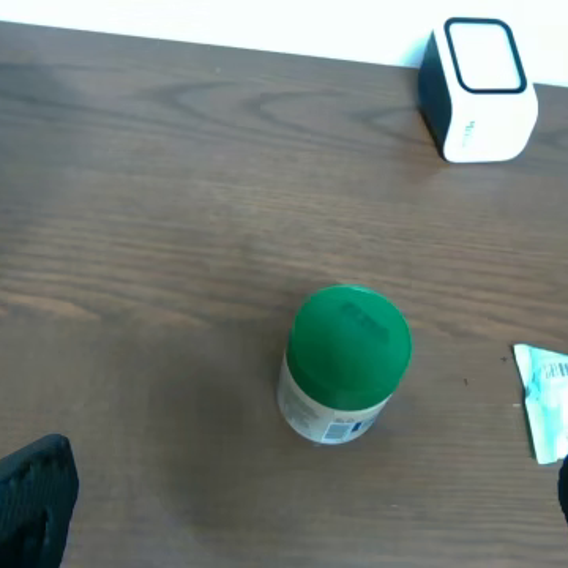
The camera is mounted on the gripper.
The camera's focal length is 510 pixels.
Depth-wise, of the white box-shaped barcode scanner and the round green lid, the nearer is the round green lid.
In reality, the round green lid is 0.063 m wide.
